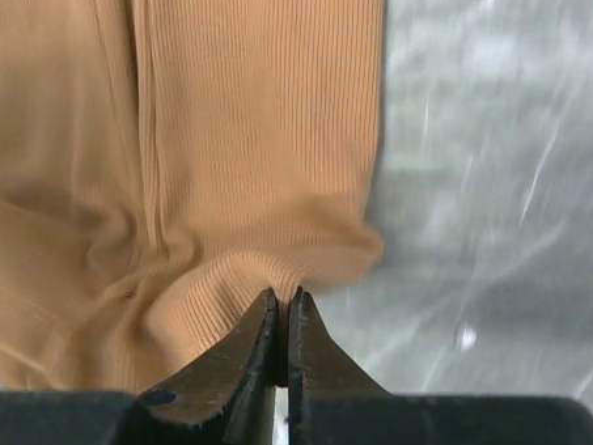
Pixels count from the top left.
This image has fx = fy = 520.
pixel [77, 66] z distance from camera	20.6 cm
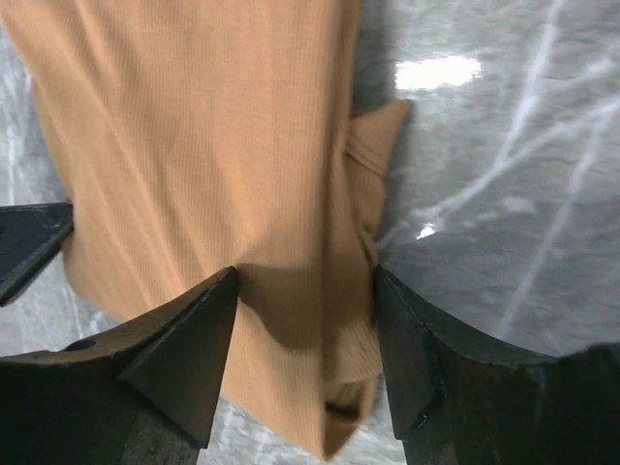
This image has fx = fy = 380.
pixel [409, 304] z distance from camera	10.3 cm
